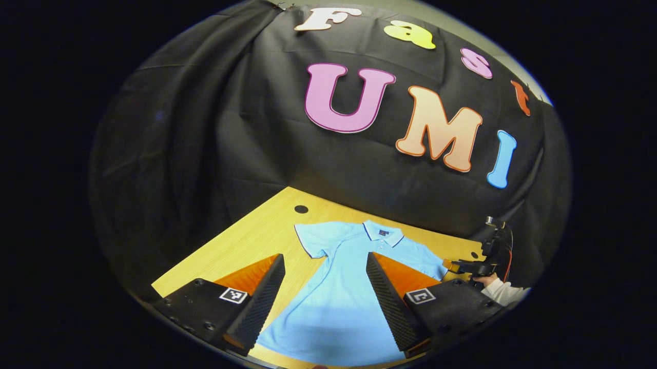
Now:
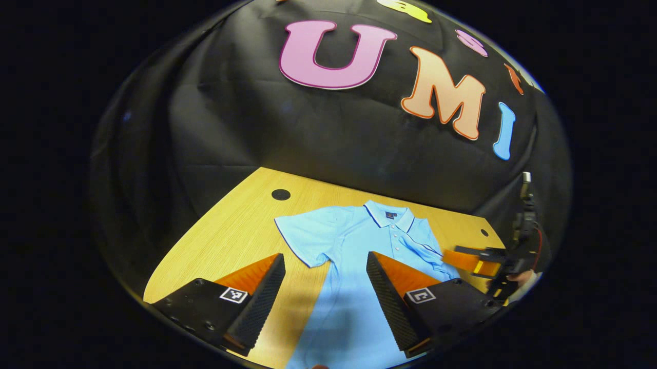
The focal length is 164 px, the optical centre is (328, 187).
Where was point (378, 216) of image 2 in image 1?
[371, 232]
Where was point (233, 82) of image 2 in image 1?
[269, 118]
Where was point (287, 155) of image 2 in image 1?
[309, 180]
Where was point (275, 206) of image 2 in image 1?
[295, 217]
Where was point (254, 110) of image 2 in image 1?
[286, 143]
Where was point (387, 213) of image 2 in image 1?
[380, 231]
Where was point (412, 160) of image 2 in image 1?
[406, 189]
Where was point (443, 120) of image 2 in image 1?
[434, 156]
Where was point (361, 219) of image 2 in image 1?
[357, 232]
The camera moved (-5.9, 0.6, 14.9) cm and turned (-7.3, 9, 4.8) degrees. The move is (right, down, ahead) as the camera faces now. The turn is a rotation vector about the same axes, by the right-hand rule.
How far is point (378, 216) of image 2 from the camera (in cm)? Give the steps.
Match in image 1: (371, 232)
Lens distortion: too large to triangulate
Estimated depth ≈ 42.8 cm
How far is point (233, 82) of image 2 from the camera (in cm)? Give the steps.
Match in image 1: (269, 118)
Lens distortion: too large to triangulate
Estimated depth ≈ 34.3 cm
